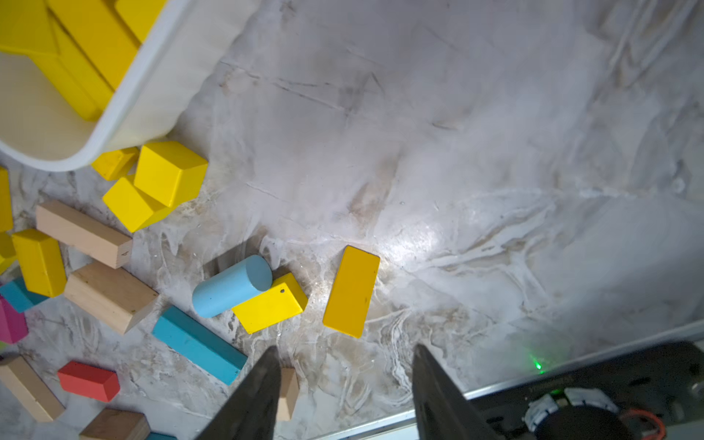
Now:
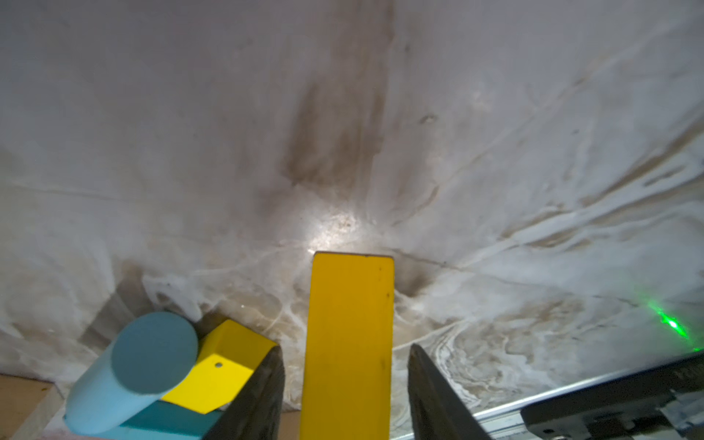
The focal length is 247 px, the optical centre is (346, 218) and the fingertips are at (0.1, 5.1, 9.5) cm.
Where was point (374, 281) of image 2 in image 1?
[369, 267]
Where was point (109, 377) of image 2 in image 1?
[242, 272]
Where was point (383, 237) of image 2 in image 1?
[377, 245]
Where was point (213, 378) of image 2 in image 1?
[272, 303]
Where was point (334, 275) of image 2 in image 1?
[353, 256]
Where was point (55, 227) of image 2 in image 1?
[246, 202]
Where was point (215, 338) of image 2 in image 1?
[283, 278]
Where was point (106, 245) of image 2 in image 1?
[260, 216]
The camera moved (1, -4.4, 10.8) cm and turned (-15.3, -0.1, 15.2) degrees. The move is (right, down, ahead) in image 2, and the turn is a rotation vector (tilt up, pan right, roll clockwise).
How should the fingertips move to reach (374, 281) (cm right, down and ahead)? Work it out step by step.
Match in image 1: (369, 267)
Lens distortion: small
Corrected for the turn = (369, 267) rotated by (15.3, 0.1, -15.2) degrees = (372, 193)
Shift in y = 193 - 281 = -88 px
Pixels from centre = 193 - 218 = -25 px
Depth = (focal length * move down - pixels from centre * move ahead) / shift = (247 * (-4.4) - (-25) * 10.8) / (-88) = (-1086.8 - (-270)) / (-88) = -816.8 / (-88) = 9.3 cm
Right of the camera: about 1.1 cm
Down from the camera: about 2.2 cm
Offset = (right, down, depth) - fingertips = (1.1, 2.2, 9.3) - (0.1, 5.1, 9.5) = (1.0, -2.9, -0.2) cm
Between the fingers? no
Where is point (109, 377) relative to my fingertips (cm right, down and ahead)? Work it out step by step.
Match in image 1: (242, 272)
Lens distortion: small
Corrected for the turn = (242, 272) rotated by (15.3, 0.1, -15.2) degrees = (255, 230)
Shift in y = 230 - 377 = -147 px
Pixels from centre = 230 - 218 = 12 px
Depth = (focal length * move down - pixels from centre * move ahead) / shift = (247 * (-4.4) - 12 * 10.8) / (-147) = (-1086.8 - 129.6) / (-147) = -1216.4 / (-147) = 8.3 cm
Right of the camera: about -8.0 cm
Down from the camera: about 5.0 cm
Offset = (right, down, depth) - fingertips = (-8.0, 5.0, 8.3) - (0.1, 5.1, 9.5) = (-8.1, -0.1, -1.2) cm
Between the fingers? no
